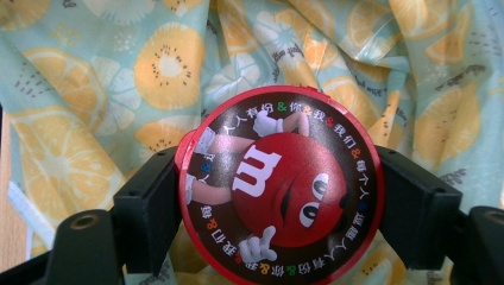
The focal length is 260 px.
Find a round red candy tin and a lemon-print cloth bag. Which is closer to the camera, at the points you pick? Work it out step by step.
Round red candy tin: pixel (281, 185), depth ≈ 7.0 cm
Lemon-print cloth bag: pixel (121, 68), depth ≈ 14.6 cm
Compare the depths: 7.0 < 14.6
Answer: round red candy tin
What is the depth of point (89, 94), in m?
0.139
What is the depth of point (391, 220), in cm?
7.5
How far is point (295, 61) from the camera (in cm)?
14.5
